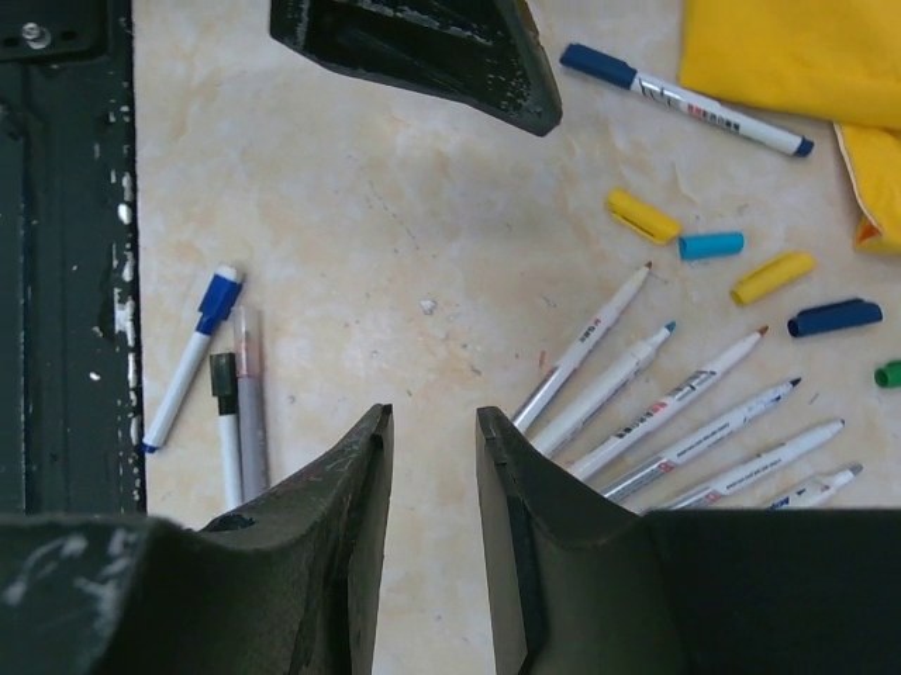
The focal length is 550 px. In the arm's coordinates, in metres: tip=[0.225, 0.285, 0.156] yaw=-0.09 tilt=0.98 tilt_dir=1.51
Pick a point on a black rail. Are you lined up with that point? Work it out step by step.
Black rail: at (64, 281)
Where the gripper would land, going straight down: (452, 409)
Gap right in the picture ≈ -0.224 m
Gap up in the picture ≈ 0.072 m
Picture right, in the arm's axes = (cos(yaw), sin(yaw)) = (cos(-0.09), sin(-0.09)) = (0.996, -0.090)
Picture up, in the arm's axes = (-sin(yaw), cos(yaw)) = (0.090, 0.996)
Move = gap right * picture right + gap up * picture up = -0.224 * (0.996, -0.090) + 0.072 * (0.090, 0.996) = (-0.217, 0.092) m
Goal = tip + move = (0.225, 0.285) + (-0.217, 0.092) = (0.008, 0.377) m
Length of the move = sqrt((-0.217)^2 + 0.092^2) = 0.236 m
Lined up (within 0.02 m)? 0.236 >= 0.02, so no
